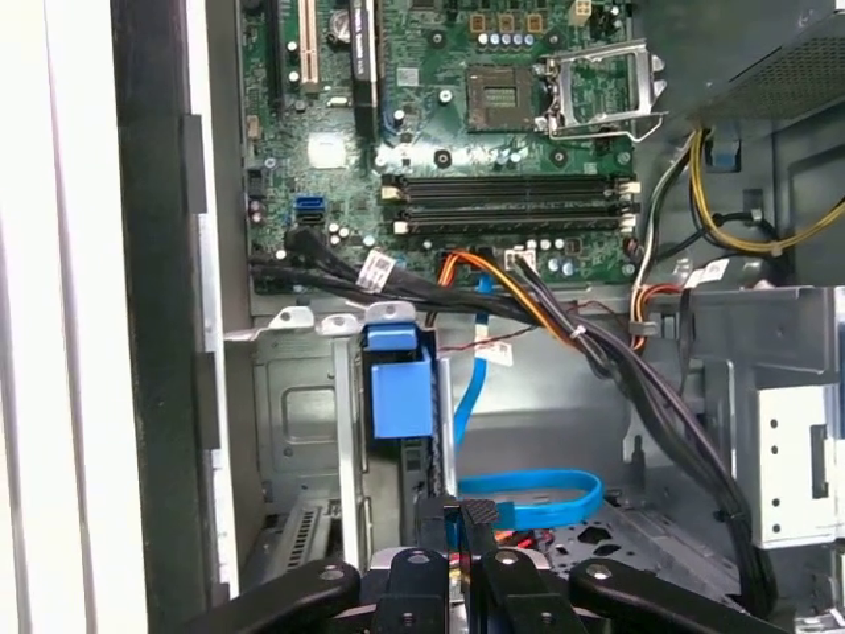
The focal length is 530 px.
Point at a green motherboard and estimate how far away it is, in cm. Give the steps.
Pixel: (415, 161)
Endpoints: (246, 141), (630, 141)
Size in pixels = 630 - 246 = 384 px
Physical size ≈ 24.3 cm
Distance = focal length · physical size / size in pixels = 530 · 24.3 / 384 = 33.5 cm
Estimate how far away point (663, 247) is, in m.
0.353
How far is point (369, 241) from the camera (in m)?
0.317
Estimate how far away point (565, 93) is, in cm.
32.7
